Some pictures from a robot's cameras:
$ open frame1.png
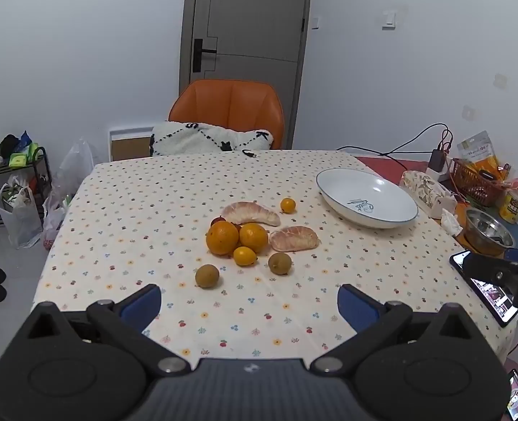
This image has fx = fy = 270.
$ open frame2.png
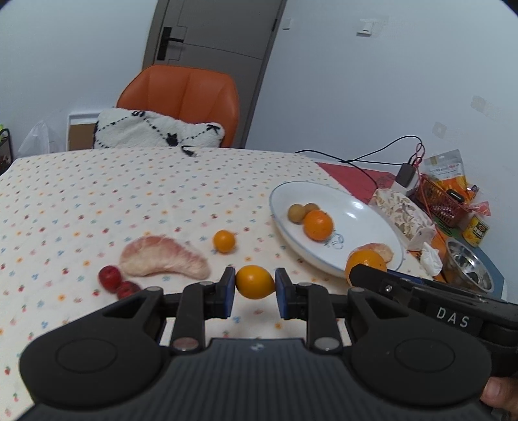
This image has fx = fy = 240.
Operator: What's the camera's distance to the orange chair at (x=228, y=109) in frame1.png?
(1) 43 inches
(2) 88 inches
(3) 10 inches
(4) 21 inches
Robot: 1
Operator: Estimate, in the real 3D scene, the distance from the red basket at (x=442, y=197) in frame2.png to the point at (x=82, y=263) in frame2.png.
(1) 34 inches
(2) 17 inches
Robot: 1
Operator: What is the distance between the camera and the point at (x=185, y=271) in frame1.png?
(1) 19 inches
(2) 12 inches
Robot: 2
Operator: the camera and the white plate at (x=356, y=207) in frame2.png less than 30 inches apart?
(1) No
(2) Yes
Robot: 2
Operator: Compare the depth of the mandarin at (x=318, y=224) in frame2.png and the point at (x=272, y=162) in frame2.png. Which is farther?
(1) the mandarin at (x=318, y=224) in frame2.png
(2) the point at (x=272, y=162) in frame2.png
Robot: 2
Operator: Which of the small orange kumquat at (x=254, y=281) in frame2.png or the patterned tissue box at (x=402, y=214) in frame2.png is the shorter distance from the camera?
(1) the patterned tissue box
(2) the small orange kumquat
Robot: 2
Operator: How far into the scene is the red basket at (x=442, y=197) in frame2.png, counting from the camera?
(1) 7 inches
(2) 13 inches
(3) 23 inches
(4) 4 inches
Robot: 3
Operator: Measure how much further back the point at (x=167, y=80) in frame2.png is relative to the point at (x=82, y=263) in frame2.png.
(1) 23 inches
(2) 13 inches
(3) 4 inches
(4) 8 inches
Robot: 1
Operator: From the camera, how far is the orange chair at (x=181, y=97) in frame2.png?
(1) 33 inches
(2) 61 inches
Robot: 1
